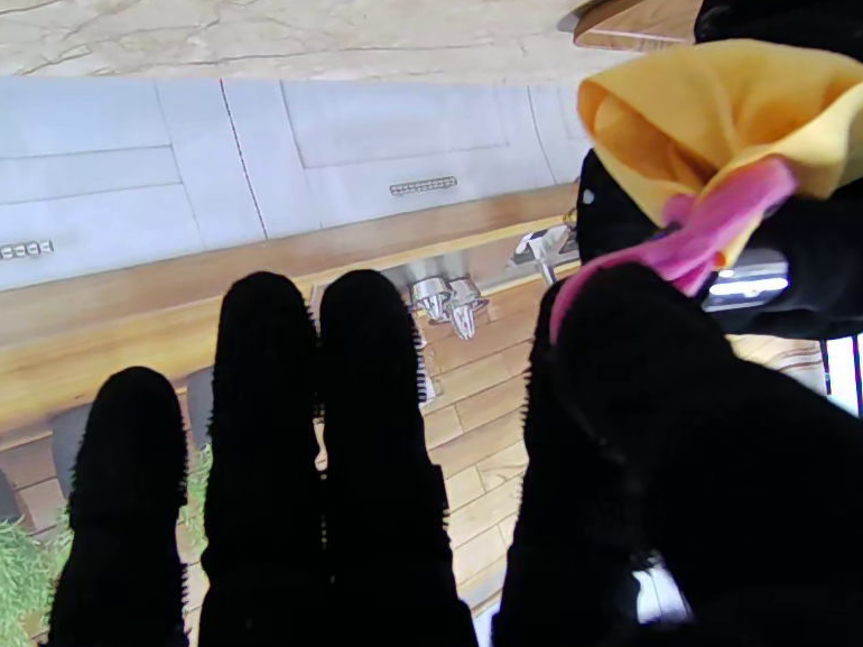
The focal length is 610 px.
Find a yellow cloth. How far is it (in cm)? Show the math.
Position in the image: (701, 108)
Edge pixels: (801, 49), (827, 197)
Size in the image = √((827 − 801)² + (197 − 49)²) = 150 px
Actual size ≈ 2.8 cm
Depth = focal length × actual size / size in the image = 610 × 2.8 / 150 = 11.4 cm
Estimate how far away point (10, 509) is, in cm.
35.6
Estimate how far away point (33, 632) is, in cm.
35.5
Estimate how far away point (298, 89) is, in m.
0.486
